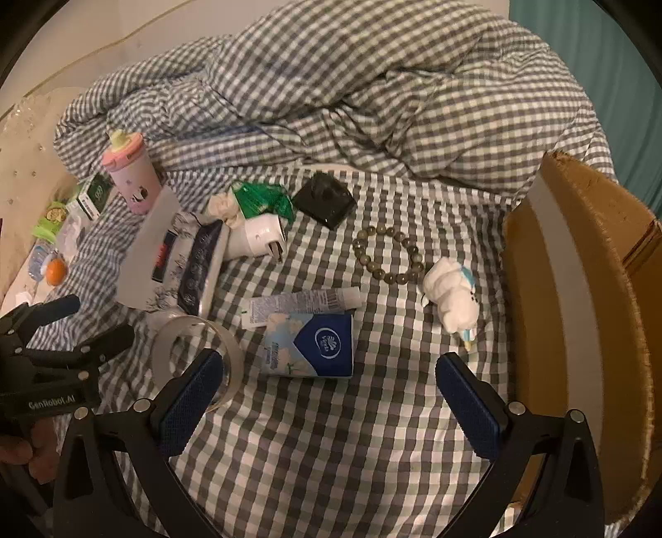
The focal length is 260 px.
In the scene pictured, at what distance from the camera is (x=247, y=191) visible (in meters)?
0.29

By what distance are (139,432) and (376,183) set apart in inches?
14.33

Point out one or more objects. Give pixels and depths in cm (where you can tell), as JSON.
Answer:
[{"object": "green wrapper", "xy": [263, 201], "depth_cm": 28.1}, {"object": "white plush toy", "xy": [453, 296], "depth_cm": 19.2}, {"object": "white plug", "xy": [259, 240], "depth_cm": 25.4}, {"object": "bead bracelet", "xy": [389, 259]}, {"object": "black case", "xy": [325, 199], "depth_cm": 28.4}, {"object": "small tube", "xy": [306, 304], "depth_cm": 23.1}]

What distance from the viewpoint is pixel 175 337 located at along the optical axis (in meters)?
0.21

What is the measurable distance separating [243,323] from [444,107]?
34.6cm

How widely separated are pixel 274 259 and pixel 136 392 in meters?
0.21

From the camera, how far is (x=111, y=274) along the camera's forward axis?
0.27 meters

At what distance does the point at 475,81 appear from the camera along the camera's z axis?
223 mm

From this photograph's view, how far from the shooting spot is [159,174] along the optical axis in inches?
15.70

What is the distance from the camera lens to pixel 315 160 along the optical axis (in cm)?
39.3

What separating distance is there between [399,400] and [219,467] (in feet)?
0.52

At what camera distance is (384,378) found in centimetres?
19.4

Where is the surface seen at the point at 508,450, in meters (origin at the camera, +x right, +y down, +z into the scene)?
(0.048, 0.046, 0.044)

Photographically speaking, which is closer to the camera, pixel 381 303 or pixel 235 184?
pixel 381 303

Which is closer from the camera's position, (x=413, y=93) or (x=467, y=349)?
(x=467, y=349)

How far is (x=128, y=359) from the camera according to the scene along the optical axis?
0.21 meters

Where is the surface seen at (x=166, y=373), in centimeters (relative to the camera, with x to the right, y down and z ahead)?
(-15.9, 9.2, 19.7)

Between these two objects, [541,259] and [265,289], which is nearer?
[541,259]
